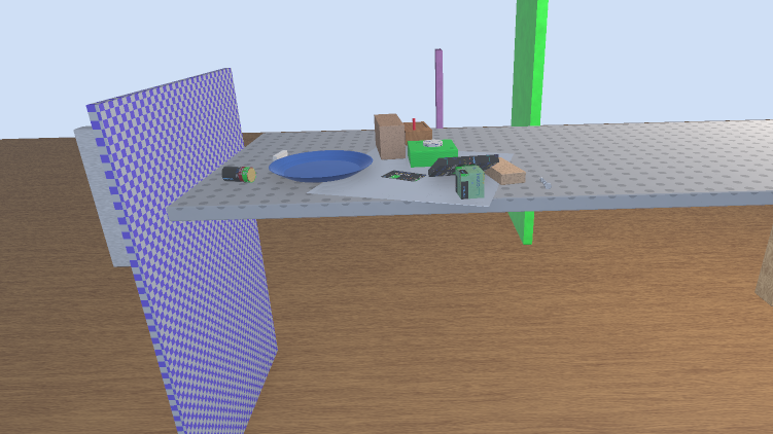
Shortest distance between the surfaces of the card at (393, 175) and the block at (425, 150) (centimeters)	3.7 centimeters
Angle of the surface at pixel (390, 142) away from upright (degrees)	0°
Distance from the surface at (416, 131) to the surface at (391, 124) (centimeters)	15.6 centimeters
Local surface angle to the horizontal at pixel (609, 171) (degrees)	0°
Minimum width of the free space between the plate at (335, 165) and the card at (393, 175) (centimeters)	3.6 centimeters
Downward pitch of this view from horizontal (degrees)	21°
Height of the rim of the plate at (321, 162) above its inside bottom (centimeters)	1.7 centimeters
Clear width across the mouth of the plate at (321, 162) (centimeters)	22.4 centimeters
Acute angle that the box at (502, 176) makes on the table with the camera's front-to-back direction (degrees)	11°
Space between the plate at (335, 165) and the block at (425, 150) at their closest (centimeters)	8.5 centimeters
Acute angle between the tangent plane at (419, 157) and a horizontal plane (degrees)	90°
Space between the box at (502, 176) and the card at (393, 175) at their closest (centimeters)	12.2 centimeters
